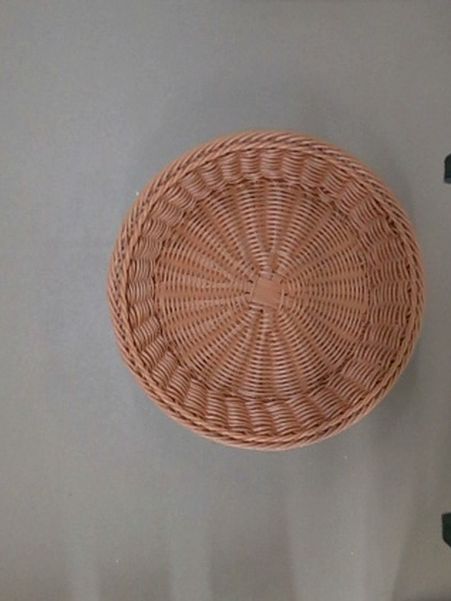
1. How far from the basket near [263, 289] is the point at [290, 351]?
6.7 centimetres.
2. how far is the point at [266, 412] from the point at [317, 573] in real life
19.1 centimetres.
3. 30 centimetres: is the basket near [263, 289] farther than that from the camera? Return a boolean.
True
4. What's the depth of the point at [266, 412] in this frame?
53.8 centimetres.
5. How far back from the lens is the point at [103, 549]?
56.0 centimetres.
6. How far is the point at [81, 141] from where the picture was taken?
54.7 centimetres.
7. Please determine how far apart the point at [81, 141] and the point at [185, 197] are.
11.9 centimetres.
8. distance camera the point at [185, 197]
52.3 centimetres.
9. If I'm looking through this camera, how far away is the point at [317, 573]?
57.3 centimetres.
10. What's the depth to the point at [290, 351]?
55.0 centimetres.
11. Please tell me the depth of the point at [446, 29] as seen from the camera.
56.1 centimetres.
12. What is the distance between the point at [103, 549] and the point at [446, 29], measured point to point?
64.0 centimetres.
